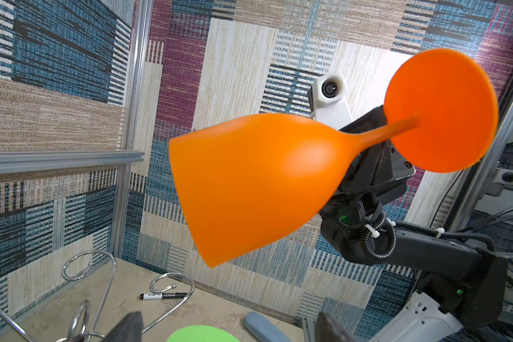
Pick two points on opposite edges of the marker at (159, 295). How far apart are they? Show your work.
Actual span ≈ 13.9 cm
Edge pixels: (140, 296), (186, 295)
Apparent span = √((186 - 140)² + (296 - 295)²) = 46 px
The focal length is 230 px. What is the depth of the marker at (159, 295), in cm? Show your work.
Distance from the camera = focal length · actual span / apparent span = 230 · 13.9 / 46 = 69.5 cm
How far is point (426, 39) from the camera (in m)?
0.567
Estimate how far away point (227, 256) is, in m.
0.132
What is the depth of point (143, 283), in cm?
74.1
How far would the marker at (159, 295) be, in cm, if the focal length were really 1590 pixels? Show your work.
Distance from the camera = focal length · actual span / apparent span = 1590 · 13.9 / 46 = 480.5 cm
